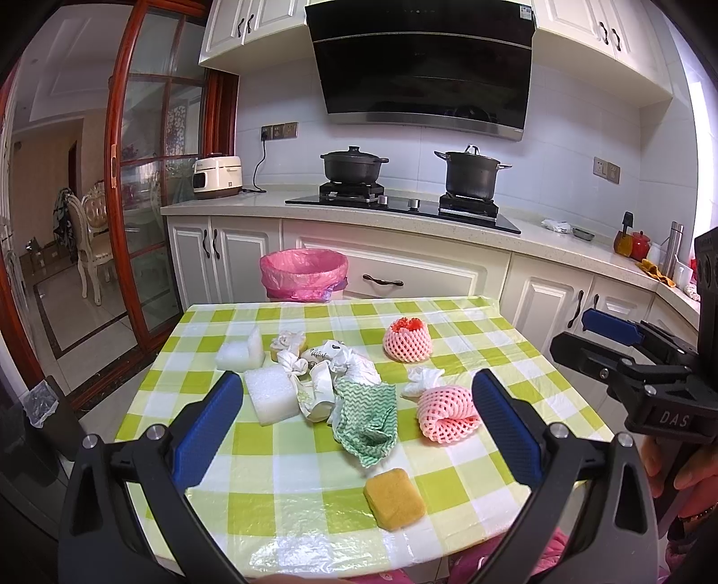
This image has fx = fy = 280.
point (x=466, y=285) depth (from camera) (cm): 77
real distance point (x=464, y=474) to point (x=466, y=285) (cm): 58
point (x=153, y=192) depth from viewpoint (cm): 116
